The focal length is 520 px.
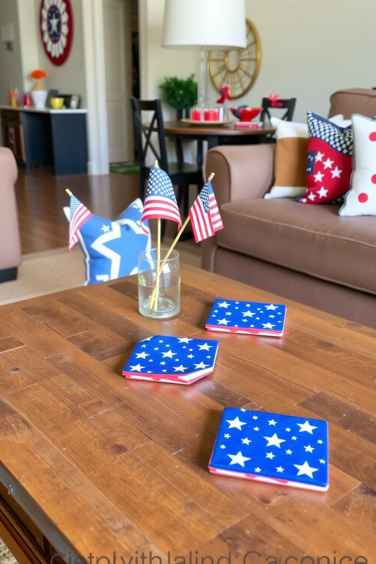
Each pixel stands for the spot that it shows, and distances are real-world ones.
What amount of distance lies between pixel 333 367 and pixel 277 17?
4488 millimetres

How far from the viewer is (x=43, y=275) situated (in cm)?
278

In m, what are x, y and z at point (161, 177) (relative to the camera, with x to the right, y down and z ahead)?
(-0.06, -0.25, 1.24)

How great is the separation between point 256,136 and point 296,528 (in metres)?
3.18

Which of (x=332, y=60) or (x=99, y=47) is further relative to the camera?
(x=99, y=47)

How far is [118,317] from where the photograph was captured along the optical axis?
1.27m

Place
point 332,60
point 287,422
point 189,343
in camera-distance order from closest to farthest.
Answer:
point 287,422, point 189,343, point 332,60

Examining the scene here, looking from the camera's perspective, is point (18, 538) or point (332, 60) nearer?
point (18, 538)

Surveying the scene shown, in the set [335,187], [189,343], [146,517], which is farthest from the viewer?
[335,187]

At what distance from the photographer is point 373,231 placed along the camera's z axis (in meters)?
1.81

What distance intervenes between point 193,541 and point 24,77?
733cm

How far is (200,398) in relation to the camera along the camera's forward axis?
3.06 ft

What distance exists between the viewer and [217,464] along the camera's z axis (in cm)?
73

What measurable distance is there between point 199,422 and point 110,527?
0.25m

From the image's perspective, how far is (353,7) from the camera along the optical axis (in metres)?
4.08

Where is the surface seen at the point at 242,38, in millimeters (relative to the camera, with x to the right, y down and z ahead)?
(376, -1673, 3547)

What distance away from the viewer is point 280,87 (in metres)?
4.83

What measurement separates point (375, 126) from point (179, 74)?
4226 millimetres

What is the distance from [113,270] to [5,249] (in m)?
1.06

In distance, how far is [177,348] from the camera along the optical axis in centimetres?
109

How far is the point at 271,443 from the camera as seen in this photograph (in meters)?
0.79

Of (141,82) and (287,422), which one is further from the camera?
(141,82)

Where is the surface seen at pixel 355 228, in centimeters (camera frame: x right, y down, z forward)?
(60, -19, 187)
